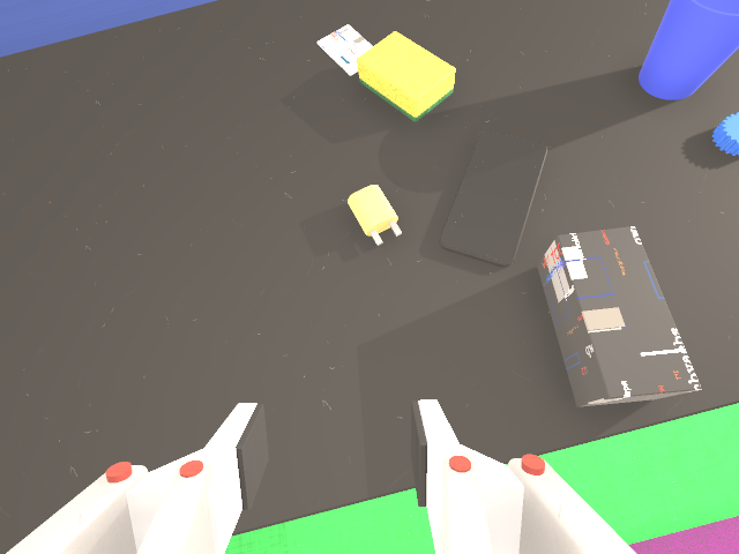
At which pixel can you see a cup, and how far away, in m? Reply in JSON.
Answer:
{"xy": [689, 46], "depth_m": 0.392}

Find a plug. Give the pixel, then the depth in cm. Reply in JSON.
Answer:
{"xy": [373, 212], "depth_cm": 40.8}

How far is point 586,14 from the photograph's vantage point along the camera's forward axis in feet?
1.705

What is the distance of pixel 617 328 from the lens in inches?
11.74

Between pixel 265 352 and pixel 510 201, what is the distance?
290mm

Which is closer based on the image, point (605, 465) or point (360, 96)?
point (360, 96)

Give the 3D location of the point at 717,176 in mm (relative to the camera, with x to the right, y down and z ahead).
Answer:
(356, -103, 408)

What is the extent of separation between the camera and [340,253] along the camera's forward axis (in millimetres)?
418

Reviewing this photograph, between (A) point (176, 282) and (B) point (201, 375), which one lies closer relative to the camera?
(B) point (201, 375)

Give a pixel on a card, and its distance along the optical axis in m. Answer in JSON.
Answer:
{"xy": [345, 47], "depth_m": 0.541}

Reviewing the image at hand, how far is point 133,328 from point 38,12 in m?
0.562

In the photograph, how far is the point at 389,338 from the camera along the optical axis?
376 mm

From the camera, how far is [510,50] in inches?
20.01

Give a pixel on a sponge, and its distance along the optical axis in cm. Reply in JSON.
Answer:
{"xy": [405, 75], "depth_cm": 46.2}

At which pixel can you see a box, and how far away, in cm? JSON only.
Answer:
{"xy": [613, 320], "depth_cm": 30.1}

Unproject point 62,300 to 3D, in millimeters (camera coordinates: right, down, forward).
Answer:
(-330, 25, 430)

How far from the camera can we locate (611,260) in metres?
0.320

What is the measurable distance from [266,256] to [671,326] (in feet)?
1.188

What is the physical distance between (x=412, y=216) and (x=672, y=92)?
12.65 inches

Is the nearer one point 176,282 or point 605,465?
point 176,282

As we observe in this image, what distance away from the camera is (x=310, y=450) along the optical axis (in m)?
0.345

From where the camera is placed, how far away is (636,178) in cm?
41.7
